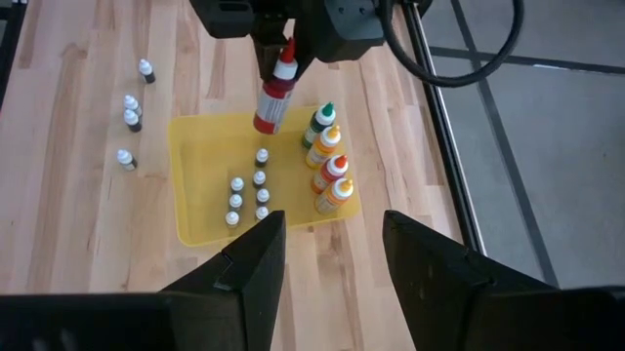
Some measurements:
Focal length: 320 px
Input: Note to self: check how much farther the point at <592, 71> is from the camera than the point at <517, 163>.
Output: 0.49 m
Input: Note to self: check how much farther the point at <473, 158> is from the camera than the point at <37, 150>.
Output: 1.31 m
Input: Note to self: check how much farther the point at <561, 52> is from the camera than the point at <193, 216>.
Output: 1.83 m
